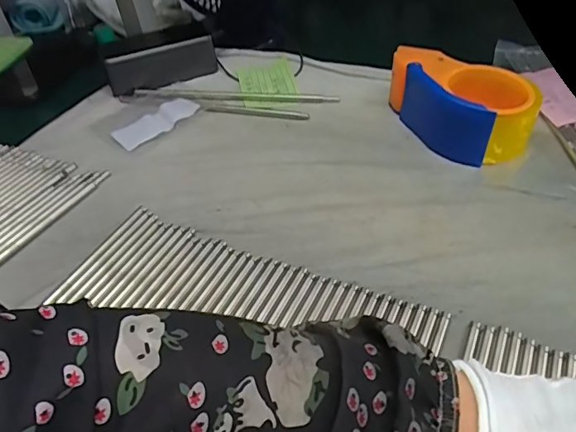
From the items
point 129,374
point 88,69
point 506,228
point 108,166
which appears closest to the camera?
point 129,374

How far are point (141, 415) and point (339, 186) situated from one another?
29.0 cm

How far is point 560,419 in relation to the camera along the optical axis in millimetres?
233

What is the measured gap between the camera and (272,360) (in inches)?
8.03

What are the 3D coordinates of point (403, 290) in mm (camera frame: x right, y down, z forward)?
(82, 52, 344)

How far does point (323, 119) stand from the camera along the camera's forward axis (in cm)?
51.8

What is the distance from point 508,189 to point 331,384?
0.279 m

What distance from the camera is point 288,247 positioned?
384 millimetres

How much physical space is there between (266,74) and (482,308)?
378 mm

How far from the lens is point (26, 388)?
0.162 meters

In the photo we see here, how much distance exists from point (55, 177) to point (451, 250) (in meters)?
0.378

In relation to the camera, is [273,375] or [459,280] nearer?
[273,375]

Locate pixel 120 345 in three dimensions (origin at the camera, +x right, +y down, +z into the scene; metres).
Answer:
(-0.064, 0.049, 0.186)

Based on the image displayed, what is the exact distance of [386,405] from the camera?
20.9cm

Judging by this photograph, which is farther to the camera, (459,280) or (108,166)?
(108,166)

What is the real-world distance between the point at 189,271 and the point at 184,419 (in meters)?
0.199

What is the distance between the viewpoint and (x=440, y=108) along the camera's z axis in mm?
444

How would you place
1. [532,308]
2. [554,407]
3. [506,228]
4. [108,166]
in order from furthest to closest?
[108,166] > [506,228] > [532,308] > [554,407]

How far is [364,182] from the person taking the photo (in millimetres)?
437

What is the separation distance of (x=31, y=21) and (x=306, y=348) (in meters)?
0.804

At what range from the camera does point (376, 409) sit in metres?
0.207

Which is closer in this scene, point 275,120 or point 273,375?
point 273,375

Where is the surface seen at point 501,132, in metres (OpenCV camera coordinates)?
(0.183, -0.071, 0.418)
